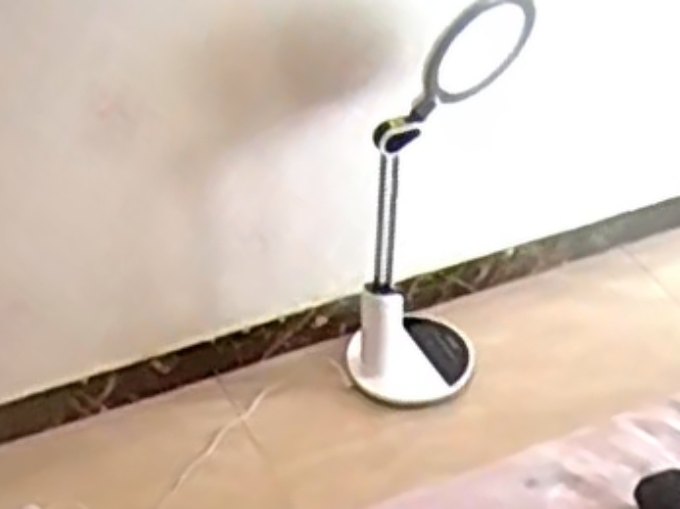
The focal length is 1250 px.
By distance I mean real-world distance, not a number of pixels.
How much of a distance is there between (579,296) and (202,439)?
2.159 ft

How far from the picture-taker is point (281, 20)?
1.624 meters

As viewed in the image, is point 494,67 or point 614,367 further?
point 614,367

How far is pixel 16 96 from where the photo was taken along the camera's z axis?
5.242 feet

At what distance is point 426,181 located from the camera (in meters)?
1.748

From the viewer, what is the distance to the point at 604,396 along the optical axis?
186.1 cm

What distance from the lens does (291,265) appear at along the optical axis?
195.3 centimetres

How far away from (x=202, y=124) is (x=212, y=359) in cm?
35.5

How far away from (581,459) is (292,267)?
810 millimetres

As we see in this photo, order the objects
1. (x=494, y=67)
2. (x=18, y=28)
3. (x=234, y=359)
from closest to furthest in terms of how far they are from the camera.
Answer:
(x=18, y=28) → (x=494, y=67) → (x=234, y=359)

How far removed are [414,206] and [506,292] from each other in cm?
34.8

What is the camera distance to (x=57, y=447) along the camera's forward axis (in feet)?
5.812

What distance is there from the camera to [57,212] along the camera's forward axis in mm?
1790

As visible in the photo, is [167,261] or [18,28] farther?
[167,261]

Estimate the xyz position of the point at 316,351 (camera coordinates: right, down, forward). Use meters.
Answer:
(-0.035, 0.147, 1.891)

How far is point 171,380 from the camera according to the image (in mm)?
1846

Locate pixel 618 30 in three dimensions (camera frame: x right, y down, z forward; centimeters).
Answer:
(41.5, -33.5, 185.1)

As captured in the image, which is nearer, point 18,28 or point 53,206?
point 18,28

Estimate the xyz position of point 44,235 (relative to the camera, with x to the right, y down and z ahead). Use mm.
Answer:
(-412, -24, 1819)

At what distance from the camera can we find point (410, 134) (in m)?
1.646

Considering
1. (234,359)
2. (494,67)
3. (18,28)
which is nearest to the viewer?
(18,28)

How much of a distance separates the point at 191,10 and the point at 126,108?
16.9 cm

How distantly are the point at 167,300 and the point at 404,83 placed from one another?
0.514 m
